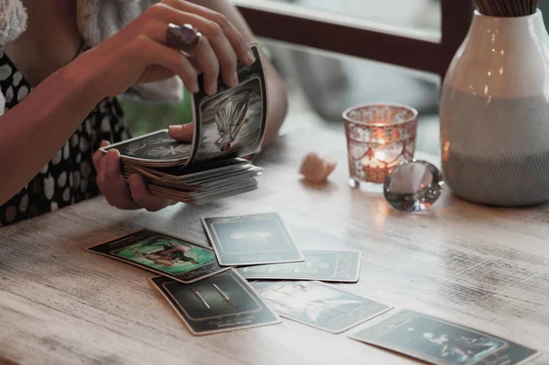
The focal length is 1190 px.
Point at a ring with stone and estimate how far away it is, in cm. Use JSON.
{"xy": [182, 37], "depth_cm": 87.5}
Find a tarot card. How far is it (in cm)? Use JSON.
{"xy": [163, 255], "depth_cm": 94.2}
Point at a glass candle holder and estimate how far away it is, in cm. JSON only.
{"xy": [378, 141], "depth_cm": 105.5}
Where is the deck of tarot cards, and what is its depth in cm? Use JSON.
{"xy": [208, 146], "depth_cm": 94.2}
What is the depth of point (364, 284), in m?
0.89
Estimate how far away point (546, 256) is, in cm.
91.7
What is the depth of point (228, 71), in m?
0.90
